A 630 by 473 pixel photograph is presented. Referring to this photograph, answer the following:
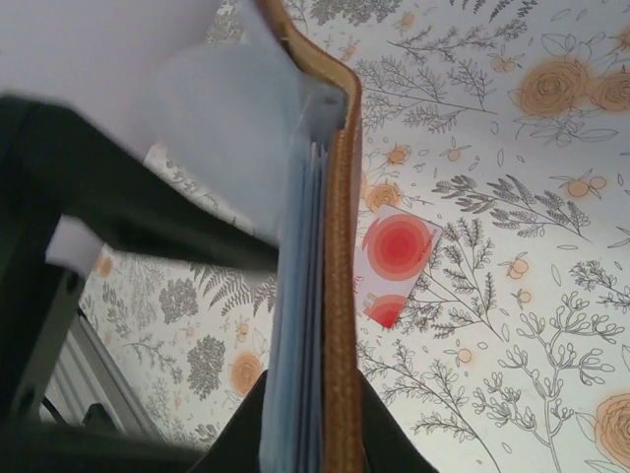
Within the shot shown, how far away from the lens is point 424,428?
28.8 cm

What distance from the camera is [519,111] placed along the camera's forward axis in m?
0.305

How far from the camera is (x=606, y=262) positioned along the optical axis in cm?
25.2

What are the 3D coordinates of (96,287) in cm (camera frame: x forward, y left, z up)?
(59.6, 31.2, -7.3)

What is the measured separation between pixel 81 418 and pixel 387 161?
0.499 meters

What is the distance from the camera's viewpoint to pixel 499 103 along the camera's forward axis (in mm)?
315

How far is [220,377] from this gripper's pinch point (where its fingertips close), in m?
0.345

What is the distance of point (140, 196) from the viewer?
111 millimetres

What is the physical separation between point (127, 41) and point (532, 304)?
1.874 ft

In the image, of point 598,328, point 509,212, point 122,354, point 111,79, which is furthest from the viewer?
point 111,79

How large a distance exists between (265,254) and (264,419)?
0.202 ft

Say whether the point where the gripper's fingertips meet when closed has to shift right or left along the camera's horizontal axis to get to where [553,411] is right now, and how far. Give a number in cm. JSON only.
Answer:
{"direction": "right", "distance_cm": 14.0}

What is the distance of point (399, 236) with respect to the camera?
1.102ft

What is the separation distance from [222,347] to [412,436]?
0.206 meters

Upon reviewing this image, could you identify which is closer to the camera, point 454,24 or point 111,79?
point 454,24

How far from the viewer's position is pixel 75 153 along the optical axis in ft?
0.352

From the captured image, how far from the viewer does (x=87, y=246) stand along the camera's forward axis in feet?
2.044

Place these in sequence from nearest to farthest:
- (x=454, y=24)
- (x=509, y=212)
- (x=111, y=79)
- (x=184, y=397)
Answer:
(x=509, y=212) → (x=454, y=24) → (x=184, y=397) → (x=111, y=79)

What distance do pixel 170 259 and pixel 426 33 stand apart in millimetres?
324

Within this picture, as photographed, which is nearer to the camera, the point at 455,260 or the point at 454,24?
the point at 455,260

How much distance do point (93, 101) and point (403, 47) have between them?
0.416 m

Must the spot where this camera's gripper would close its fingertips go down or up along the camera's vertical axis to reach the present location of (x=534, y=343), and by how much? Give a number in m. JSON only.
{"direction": "down", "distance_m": 0.032}

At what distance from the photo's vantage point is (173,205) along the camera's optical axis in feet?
0.377

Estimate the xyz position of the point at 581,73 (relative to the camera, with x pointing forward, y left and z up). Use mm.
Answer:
(287, -180, 110)

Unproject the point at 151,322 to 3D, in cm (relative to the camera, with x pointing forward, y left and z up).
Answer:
(49.9, 19.6, -10.3)

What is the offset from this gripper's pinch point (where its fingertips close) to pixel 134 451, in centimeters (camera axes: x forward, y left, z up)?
(0.5, 4.4, -1.7)

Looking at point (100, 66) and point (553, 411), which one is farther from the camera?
point (100, 66)
